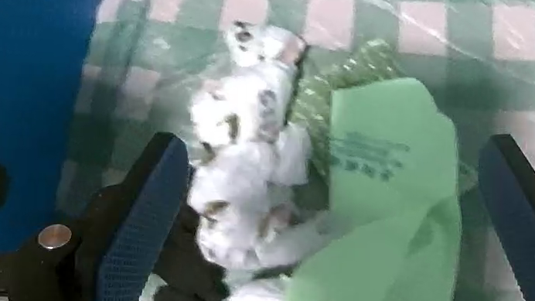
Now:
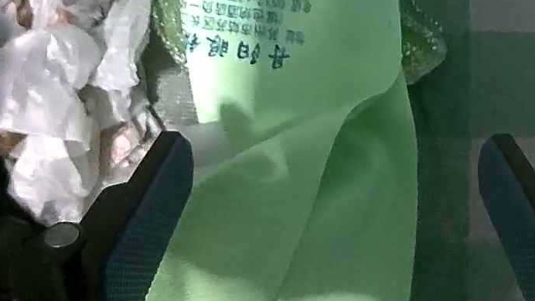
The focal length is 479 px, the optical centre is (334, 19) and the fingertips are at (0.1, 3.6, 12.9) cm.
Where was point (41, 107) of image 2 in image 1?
[244, 190]
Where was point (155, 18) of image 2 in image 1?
[309, 144]
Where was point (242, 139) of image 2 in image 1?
[360, 220]
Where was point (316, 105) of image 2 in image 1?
[407, 203]
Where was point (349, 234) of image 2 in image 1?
[421, 273]
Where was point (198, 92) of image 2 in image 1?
[333, 190]
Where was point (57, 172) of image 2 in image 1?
[243, 230]
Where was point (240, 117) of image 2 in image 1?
[360, 207]
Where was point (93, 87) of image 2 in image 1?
[272, 181]
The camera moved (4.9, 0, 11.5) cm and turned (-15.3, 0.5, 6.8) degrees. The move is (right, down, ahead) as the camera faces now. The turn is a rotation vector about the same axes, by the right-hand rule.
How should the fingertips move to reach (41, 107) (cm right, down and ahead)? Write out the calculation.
Same point in image 1: (244, 190)
Lens distortion: too large to triangulate
Depth: about 12.3 cm
Right of the camera: about -8.8 cm
Down from the camera: about 2.7 cm
From the fingertips = (right, down, depth) - fingertips = (-8.8, 2.7, 12.3) - (0.1, 3.6, 12.9) = (-8.9, -0.9, -0.6) cm
Would the fingertips close on that exact spot? no
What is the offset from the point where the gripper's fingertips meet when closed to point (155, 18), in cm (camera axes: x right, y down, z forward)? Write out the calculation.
Same point in image 1: (309, 144)
Lens distortion: small
Corrected for the turn = (309, 144) rotated by (15.3, -0.5, -6.8) degrees = (313, 16)
Disparity in x = 313 - 155 = 158 px
Pixels from centre = 313 - 334 = -21 px
Depth = (focal length * move right - pixels from centre * move ahead) / disparity = (479 * 4.9 - (-21) * 11.5) / 158 = (2347.1 - (-241.5)) / 158 = 2588.6 / 158 = 16.4 cm
Right of the camera: about -6.4 cm
Down from the camera: about 0.0 cm
From the fingertips = (right, down, depth) - fingertips = (-6.4, 0.0, 16.4) - (0.1, 3.6, 12.9) = (-6.5, -3.6, 3.5) cm
Would the fingertips close on that exact spot? no
